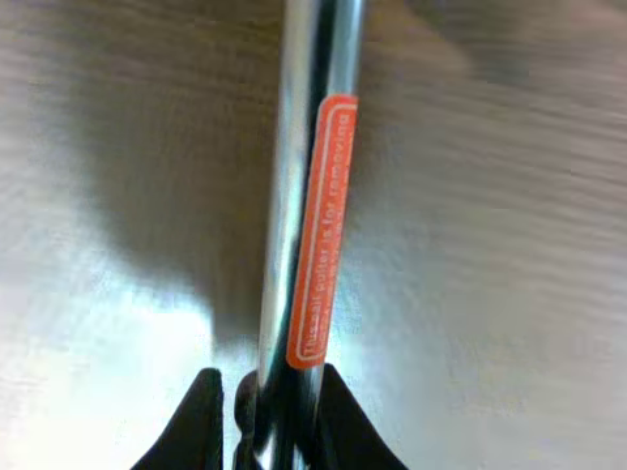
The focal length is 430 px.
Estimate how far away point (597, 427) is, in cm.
13.1
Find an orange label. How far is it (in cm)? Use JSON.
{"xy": [337, 110], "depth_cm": 6.4}
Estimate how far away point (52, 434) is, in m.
0.123
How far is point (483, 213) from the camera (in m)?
0.095
